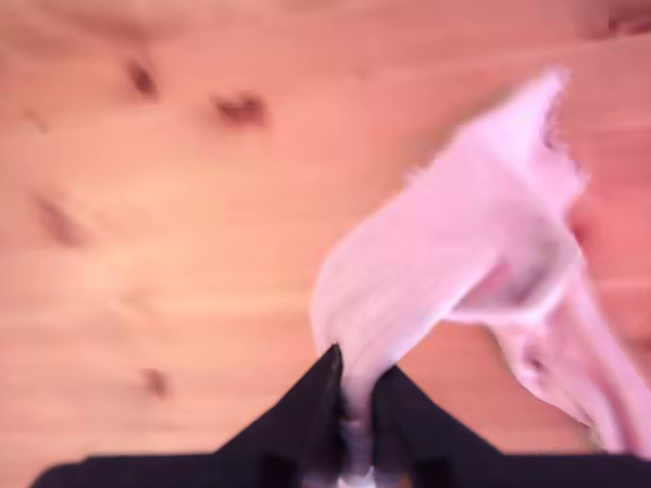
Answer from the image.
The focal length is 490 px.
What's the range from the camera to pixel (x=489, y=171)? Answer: Around 25.2 cm.
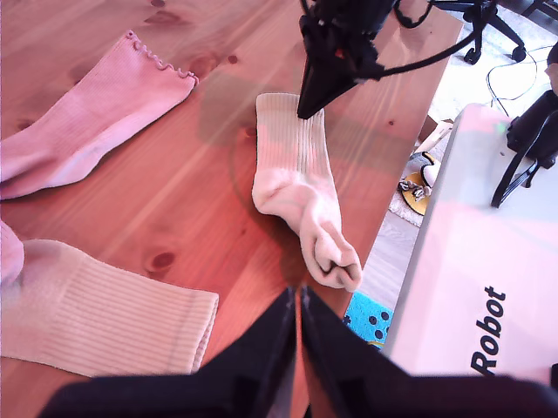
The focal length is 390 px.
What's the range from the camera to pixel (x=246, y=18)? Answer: Around 47.1 cm.
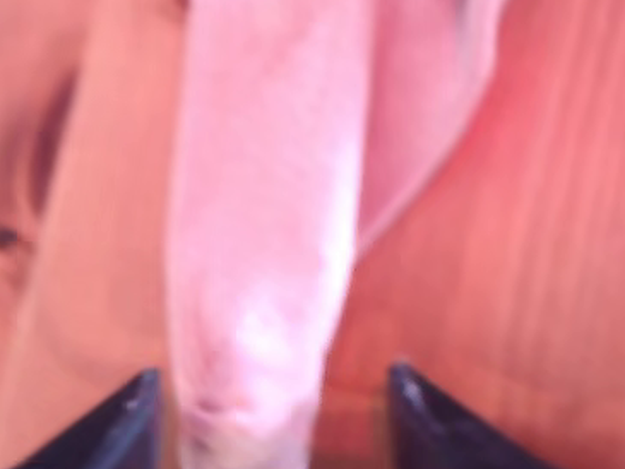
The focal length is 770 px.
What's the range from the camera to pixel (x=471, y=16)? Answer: Around 14.5 cm.
